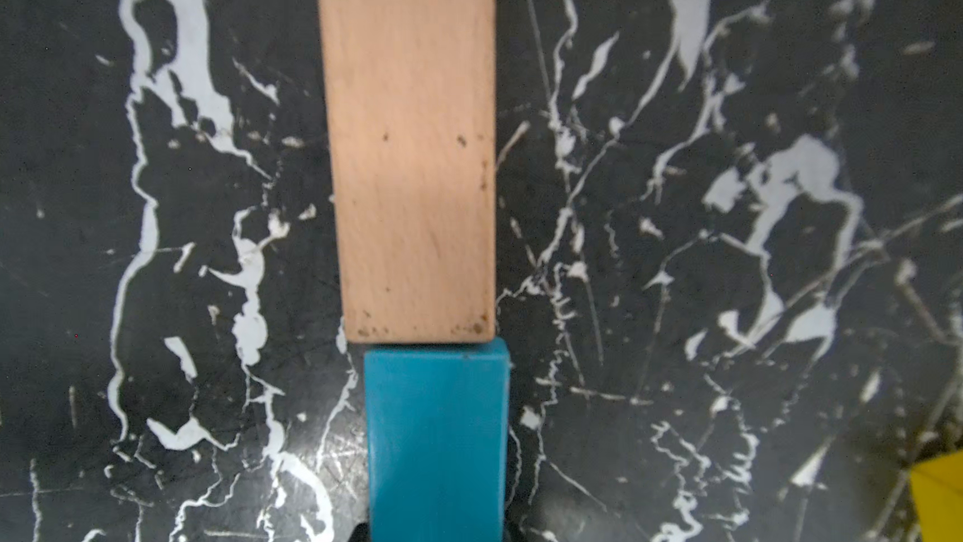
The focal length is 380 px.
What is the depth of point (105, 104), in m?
0.08
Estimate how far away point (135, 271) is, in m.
0.09
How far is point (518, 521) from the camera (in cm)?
9.4
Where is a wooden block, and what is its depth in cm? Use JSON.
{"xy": [409, 51], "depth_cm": 6.2}
